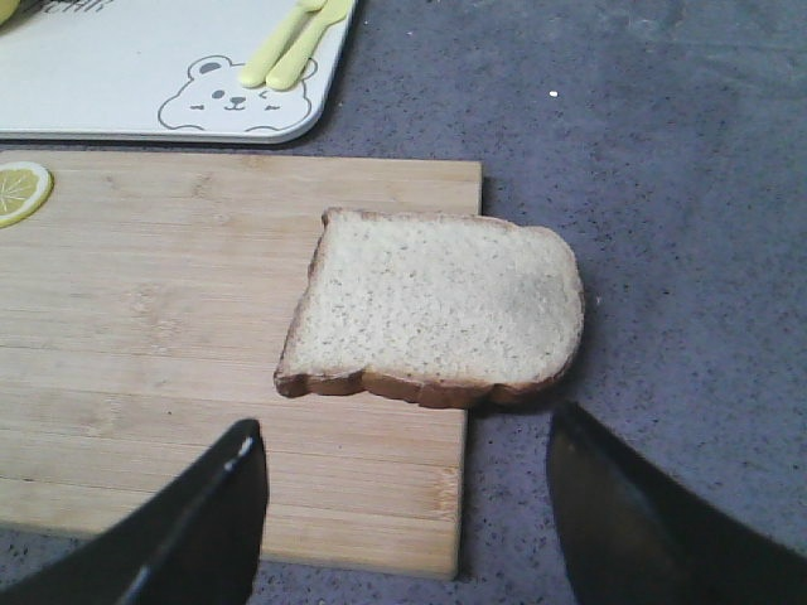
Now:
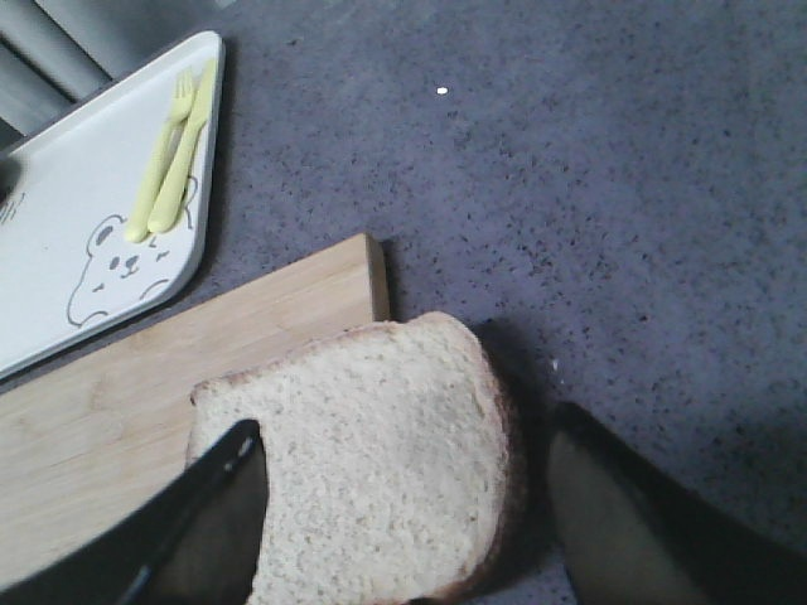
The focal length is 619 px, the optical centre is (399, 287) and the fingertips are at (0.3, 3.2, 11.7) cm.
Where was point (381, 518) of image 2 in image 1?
[481, 334]
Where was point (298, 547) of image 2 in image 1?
[410, 333]
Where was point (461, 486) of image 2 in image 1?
[544, 333]
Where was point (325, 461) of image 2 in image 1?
[441, 290]
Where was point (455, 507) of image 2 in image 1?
[537, 343]
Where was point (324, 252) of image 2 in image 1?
[443, 162]
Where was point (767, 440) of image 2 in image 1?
[724, 382]
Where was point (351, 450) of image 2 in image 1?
[462, 289]
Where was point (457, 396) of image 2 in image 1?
[550, 283]
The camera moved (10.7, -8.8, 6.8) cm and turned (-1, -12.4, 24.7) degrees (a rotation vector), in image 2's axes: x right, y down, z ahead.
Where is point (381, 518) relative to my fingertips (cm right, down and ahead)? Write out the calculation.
In image 1: (481, 334)
Lens distortion: small
Corrected for the turn = (481, 334) rotated by (1, 12.4, -24.7) degrees = (630, 255)
Parallax in y = 255 - 518 = -263 px
Pixels from centre = 255 - 287 = -32 px
Depth = (focal length * move down - pixels from centre * move ahead) / parallax = (619 * (-8.8) - (-32) * 6.8) / (-263) = (-5447.2 - (-217.6)) / (-263) = -5229.6 / (-263) = 19.9 cm
Right of the camera = (x - centre x) * depth / focal length = (381 - 399) * 19.9 / 619 = -0.6 cm
Down from the camera = (y - centre y) * depth / focal length = (518 - 287) * 19.9 / 619 = 7.4 cm
Offset = (right, down, depth) - fingertips = (-0.6, 7.4, 19.9) - (0.3, 3.2, 11.7) = (-0.9, 4.2, 8.2) cm
Between the fingers? no
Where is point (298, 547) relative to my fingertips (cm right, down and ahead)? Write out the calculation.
In image 1: (410, 333)
Lens distortion: small
Corrected for the turn = (410, 333) rotated by (1, 12.4, -24.7) degrees = (559, 286)
Parallax in x = 559 - 298 = 261 px
Pixels from centre = 559 - 399 = 160 px
Depth = (focal length * move right - pixels from centre * move ahead) / parallax = (619 * 10.7 - 160 * 6.8) / 261 = (6623.3 - 1088) / 261 = 5535.3 / 261 = 21.2 cm
Right of the camera = (x - centre x) * depth / focal length = (298 - 399) * 21.2 / 619 = -3.5 cm
Down from the camera = (y - centre y) * depth / focal length = (547 - 287) * 21.2 / 619 = 8.9 cm
Offset = (right, down, depth) - fingertips = (-3.5, 8.9, 21.2) - (0.3, 3.2, 11.7) = (-3.8, 5.7, 9.5) cm
Between the fingers? no
